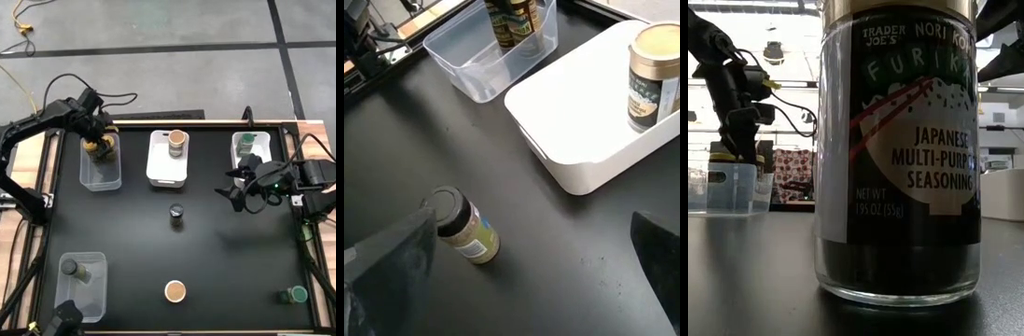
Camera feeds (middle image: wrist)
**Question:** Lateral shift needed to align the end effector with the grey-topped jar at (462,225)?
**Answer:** 52 mm left

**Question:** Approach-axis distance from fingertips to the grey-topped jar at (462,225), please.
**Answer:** 142 mm

